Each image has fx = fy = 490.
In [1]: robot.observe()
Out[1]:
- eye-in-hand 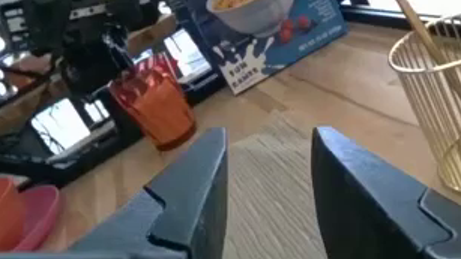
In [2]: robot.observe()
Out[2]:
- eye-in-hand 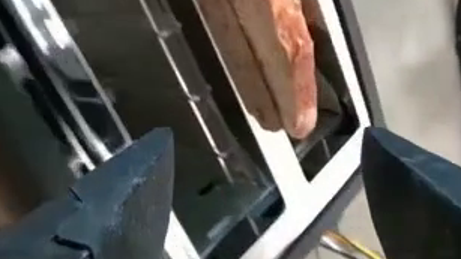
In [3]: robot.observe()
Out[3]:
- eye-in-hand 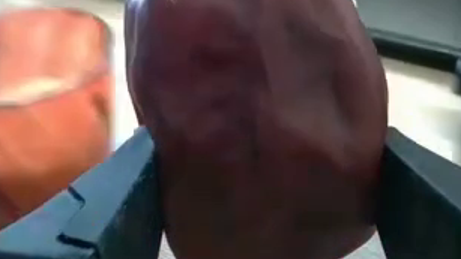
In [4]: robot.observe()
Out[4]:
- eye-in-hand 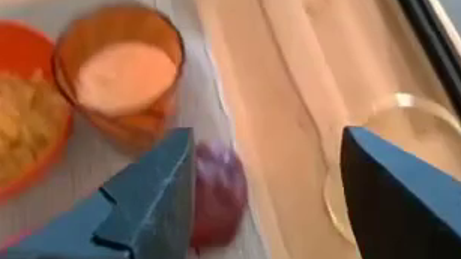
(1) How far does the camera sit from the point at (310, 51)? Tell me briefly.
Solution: 47.0 cm.
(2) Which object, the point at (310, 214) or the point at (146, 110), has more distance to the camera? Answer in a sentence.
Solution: The point at (310, 214) is the more distant one.
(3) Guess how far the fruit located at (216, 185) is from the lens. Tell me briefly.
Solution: 35.4 cm, roughly.
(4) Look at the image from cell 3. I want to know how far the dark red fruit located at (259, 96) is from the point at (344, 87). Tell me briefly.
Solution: Best guess: 1.7 cm.
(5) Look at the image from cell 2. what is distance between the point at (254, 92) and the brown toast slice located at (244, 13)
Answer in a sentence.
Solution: My estimate is 2.7 cm.
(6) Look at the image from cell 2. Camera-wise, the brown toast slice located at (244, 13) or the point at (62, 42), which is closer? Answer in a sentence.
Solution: Pretty sure it's the point at (62, 42).
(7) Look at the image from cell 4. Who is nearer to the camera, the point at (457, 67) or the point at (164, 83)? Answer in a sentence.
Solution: The point at (164, 83) is in front.
